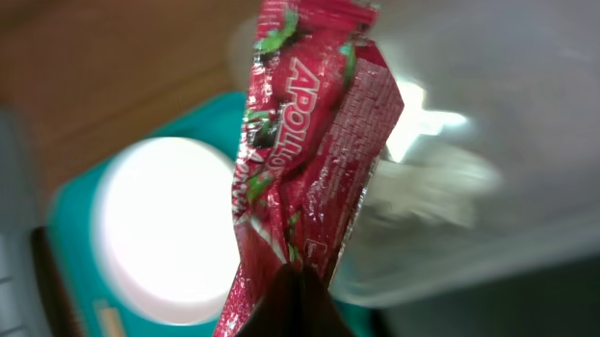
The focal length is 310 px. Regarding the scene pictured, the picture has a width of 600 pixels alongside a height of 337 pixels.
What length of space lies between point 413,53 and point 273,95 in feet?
0.696

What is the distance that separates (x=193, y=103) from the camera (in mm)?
331

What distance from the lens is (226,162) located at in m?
0.300

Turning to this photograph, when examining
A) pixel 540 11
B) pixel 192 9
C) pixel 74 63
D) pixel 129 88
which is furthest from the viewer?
pixel 74 63

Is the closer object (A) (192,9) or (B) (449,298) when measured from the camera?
(B) (449,298)

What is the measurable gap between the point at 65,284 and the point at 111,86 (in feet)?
0.791

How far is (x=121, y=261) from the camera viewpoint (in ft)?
1.081

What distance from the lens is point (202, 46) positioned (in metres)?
0.328

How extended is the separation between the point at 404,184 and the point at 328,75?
7.59 inches

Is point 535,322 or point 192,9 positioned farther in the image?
point 192,9

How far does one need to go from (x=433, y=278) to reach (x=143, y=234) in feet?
0.945

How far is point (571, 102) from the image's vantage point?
0.232 m

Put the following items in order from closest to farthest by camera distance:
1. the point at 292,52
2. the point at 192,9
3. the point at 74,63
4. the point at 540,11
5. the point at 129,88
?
the point at 292,52 < the point at 540,11 < the point at 192,9 < the point at 129,88 < the point at 74,63

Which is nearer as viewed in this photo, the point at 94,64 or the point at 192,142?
the point at 192,142

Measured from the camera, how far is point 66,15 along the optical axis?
0.384 m

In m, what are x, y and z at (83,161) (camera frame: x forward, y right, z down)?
(0.374, -0.263, -0.009)

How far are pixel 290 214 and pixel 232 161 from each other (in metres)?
0.219

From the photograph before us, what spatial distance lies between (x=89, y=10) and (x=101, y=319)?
0.367 meters

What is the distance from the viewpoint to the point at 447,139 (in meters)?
0.256

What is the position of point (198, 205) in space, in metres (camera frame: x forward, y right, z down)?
(0.316, -0.102, 0.038)

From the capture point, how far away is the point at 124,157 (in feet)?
1.129

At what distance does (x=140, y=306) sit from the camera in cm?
31.7

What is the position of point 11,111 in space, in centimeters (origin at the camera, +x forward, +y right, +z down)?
(38.5, -36.4, -7.2)
